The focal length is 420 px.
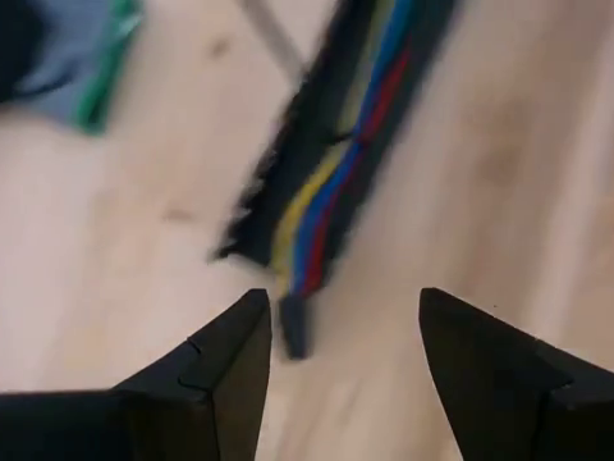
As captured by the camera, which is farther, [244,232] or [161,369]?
[244,232]

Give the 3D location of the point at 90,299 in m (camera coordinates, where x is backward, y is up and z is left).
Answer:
(-0.225, -0.037, 0.118)

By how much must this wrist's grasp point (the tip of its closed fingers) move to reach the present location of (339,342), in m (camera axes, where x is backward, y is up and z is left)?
(-0.110, -0.039, -0.006)

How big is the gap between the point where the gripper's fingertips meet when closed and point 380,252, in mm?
115

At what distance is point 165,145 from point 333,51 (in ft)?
0.341

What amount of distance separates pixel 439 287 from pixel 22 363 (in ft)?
0.754

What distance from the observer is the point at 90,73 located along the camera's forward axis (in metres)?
0.212

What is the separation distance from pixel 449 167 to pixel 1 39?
0.809ft

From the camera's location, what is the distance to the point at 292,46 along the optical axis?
22.5cm

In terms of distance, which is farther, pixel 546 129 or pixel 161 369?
pixel 546 129

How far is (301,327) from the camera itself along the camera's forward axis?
0.723 feet

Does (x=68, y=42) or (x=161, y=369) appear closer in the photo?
(x=161, y=369)

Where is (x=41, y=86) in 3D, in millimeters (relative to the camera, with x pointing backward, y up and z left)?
(-216, 75, 138)

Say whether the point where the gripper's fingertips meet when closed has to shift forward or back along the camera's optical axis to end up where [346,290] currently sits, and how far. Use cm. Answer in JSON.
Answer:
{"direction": "forward", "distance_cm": 11.1}

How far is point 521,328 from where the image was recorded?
21.6 centimetres

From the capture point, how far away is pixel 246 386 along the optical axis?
7.6 centimetres

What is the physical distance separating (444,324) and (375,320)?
5.32 inches

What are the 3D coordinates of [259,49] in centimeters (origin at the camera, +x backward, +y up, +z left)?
(-22.6, 9.8, 2.6)

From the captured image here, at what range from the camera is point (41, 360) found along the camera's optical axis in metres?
0.225

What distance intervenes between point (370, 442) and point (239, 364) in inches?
6.99

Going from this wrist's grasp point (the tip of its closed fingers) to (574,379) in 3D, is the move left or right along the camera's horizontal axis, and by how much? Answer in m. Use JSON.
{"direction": "right", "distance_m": 0.028}

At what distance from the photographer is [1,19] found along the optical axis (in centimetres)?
22.1

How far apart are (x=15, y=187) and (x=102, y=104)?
0.220ft

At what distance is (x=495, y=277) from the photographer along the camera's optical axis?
218 millimetres

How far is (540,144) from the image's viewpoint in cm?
21.9
